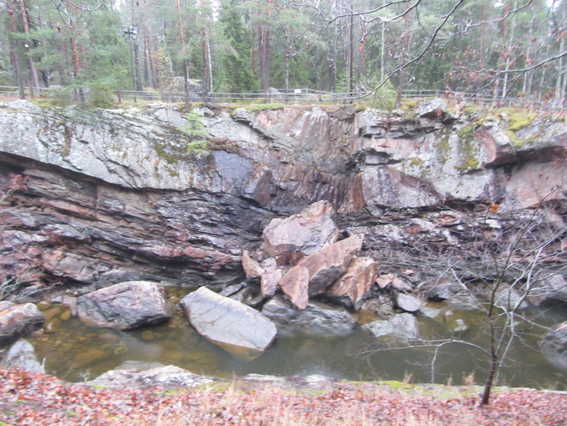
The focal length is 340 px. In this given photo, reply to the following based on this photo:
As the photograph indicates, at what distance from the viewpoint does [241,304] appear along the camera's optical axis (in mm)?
12252

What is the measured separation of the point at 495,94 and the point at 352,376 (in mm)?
7790

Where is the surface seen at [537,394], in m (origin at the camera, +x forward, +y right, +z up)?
(6.86, 5.09, -3.62)

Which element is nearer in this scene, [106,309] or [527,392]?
[527,392]

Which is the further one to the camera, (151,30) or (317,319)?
(151,30)

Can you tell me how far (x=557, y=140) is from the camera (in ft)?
44.5

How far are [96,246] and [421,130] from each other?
1590 centimetres

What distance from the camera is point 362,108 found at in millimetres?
17526

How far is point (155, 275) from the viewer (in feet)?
51.6

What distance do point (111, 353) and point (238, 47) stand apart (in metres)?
21.7

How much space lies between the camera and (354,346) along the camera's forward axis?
36.4ft

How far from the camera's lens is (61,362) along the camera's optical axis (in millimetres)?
9883

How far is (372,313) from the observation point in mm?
13355

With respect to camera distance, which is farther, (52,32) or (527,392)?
(52,32)

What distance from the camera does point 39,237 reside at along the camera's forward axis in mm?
14114

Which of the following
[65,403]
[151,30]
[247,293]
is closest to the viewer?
[65,403]

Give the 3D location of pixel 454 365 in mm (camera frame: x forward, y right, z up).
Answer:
(9729, 4852, -4319)

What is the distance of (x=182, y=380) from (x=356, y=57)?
25809mm

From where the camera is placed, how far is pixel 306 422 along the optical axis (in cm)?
567

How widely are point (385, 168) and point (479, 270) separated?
606 centimetres

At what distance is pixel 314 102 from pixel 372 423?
55.5ft

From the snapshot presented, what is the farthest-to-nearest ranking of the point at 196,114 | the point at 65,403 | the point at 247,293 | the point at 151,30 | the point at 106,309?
1. the point at 151,30
2. the point at 196,114
3. the point at 247,293
4. the point at 106,309
5. the point at 65,403

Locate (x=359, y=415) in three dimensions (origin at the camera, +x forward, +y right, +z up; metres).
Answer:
(5.92, 1.32, -3.49)
